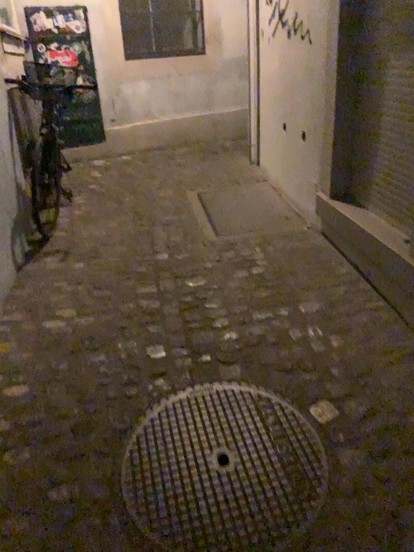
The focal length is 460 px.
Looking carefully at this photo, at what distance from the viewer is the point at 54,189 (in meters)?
3.15

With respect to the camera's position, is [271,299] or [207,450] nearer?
[207,450]

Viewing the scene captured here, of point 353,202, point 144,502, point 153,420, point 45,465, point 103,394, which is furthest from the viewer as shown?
point 353,202

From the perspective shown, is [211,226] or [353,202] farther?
[211,226]

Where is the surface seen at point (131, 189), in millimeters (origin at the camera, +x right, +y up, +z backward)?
(-649, 698, -4016)

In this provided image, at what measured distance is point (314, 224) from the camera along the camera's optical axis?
3.07 metres

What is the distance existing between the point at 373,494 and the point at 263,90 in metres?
3.37

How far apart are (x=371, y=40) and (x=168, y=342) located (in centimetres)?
179

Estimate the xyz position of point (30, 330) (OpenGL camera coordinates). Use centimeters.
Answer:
(-83, -28, -219)

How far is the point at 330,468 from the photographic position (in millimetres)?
1483

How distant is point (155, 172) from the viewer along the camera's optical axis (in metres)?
4.43

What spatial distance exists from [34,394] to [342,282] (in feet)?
5.19

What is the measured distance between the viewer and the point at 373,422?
63.7 inches

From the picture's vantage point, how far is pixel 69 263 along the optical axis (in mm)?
2787

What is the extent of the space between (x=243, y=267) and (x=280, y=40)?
1812 millimetres

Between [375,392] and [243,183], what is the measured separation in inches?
100

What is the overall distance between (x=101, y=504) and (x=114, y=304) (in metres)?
1.13

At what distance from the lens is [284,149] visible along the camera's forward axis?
3.52 m

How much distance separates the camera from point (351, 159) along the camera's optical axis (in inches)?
104

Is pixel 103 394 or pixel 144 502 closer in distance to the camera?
pixel 144 502

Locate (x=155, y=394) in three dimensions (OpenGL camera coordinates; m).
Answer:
(-0.20, -0.49, -1.83)

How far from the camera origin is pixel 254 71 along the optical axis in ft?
13.7

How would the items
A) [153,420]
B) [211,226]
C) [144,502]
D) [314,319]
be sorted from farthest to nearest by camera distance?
[211,226] > [314,319] > [153,420] > [144,502]
